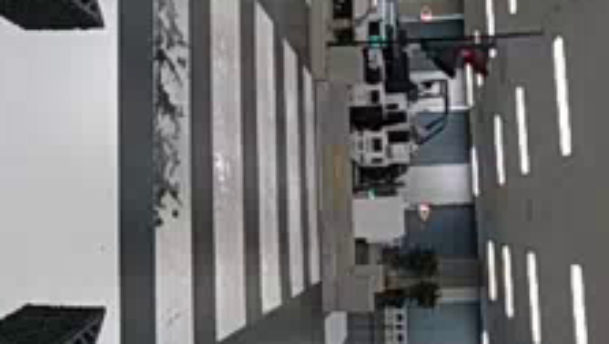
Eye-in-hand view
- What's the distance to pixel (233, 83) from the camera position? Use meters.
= 3.628
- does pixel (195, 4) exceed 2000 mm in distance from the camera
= Yes
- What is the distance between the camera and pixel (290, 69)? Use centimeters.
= 545.1
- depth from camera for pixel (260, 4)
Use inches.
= 173.0
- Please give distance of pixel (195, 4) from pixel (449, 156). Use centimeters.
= 1069.2
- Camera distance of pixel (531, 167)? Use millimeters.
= 8024
